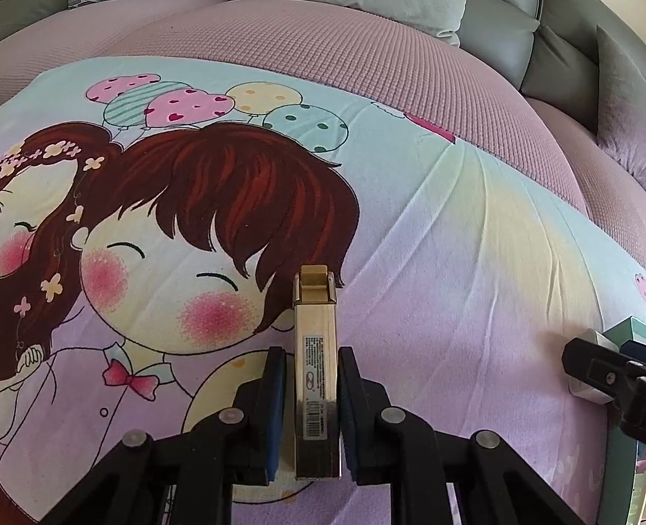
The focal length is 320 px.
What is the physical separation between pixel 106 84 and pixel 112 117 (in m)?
0.070

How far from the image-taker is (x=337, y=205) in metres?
0.163

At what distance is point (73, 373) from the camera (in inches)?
3.65

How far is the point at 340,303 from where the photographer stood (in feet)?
0.443

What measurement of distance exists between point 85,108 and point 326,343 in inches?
9.51

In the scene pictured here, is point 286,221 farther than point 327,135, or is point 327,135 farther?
point 327,135

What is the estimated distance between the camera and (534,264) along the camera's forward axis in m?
0.181

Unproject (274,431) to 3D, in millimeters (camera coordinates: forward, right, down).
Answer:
(75, -13, 45)

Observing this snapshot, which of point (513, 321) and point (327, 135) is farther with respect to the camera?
point (327, 135)

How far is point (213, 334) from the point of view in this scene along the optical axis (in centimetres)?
11.7

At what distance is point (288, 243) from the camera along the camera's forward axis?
144 millimetres

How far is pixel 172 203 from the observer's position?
0.140 meters

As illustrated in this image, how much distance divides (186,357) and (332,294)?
0.062m

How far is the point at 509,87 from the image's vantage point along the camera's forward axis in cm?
50.7

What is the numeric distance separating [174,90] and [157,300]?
0.578ft

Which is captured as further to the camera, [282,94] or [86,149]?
[282,94]

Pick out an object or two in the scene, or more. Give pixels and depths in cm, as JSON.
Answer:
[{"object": "slim gold box", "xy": [316, 334], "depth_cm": 11.0}, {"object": "cartoon bedsheet", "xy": [461, 242], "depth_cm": 17.2}]

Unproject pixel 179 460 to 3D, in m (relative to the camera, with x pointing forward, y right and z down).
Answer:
(0.062, -0.036, 0.050)
